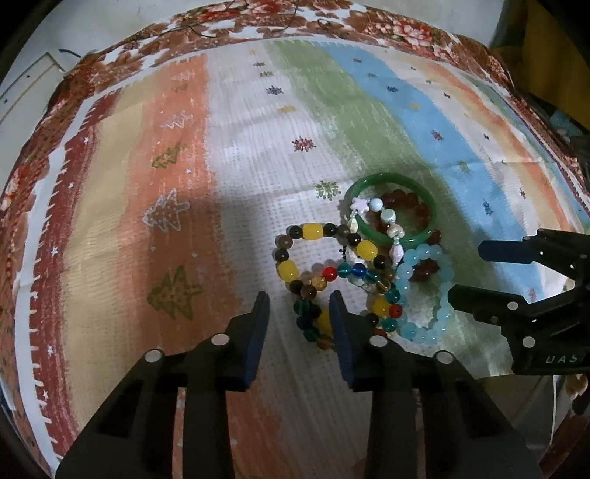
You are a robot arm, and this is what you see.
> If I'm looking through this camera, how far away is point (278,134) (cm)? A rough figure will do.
Point (278,134) sits about 21 cm away.
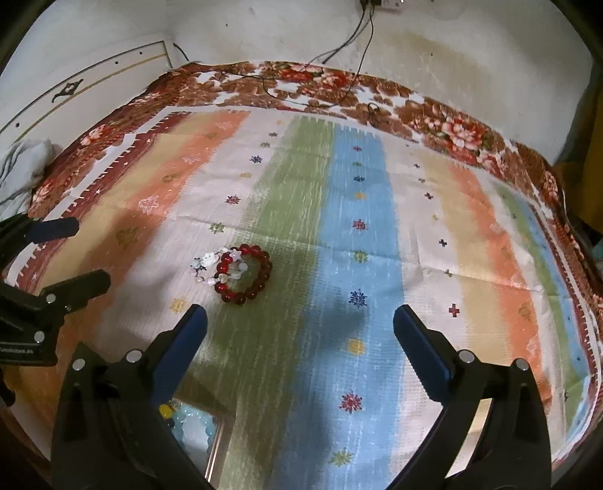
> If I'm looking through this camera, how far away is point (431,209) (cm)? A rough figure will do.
Point (431,209) sits about 37 cm away.
